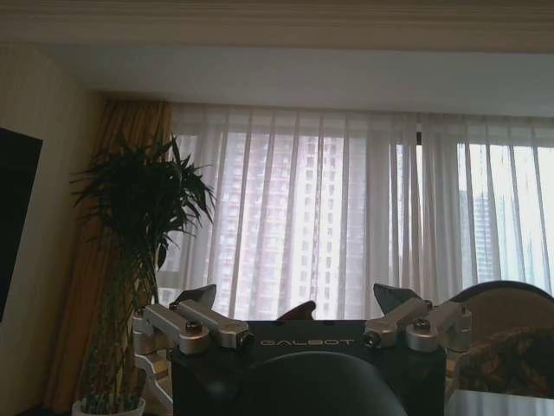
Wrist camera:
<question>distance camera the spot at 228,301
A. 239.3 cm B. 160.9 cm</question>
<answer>A.</answer>
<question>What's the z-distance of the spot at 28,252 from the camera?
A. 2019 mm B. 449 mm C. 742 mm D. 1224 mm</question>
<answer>A.</answer>
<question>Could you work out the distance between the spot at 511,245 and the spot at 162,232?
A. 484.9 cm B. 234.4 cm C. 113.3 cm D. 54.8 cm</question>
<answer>B.</answer>
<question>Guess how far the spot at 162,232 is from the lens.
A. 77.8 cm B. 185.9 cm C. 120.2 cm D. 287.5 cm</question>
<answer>B.</answer>
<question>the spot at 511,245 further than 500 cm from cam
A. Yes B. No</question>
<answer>B.</answer>
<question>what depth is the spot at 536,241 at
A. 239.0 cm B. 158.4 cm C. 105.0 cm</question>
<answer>A.</answer>
